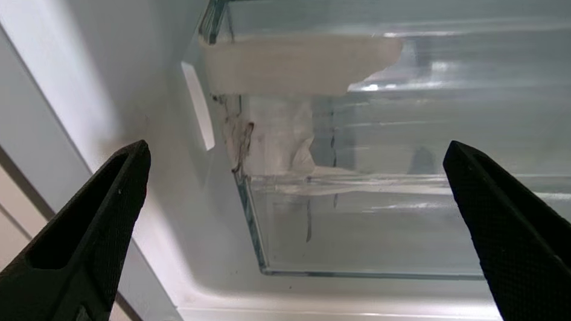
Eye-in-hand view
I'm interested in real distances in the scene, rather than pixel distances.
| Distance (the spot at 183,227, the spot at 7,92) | 10.0 cm. |
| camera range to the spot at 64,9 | 10.4 cm. |
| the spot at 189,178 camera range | 17.2 cm. |
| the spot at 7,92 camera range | 11.8 cm. |
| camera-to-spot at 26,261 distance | 7.3 cm. |
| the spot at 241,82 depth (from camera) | 12.8 cm. |
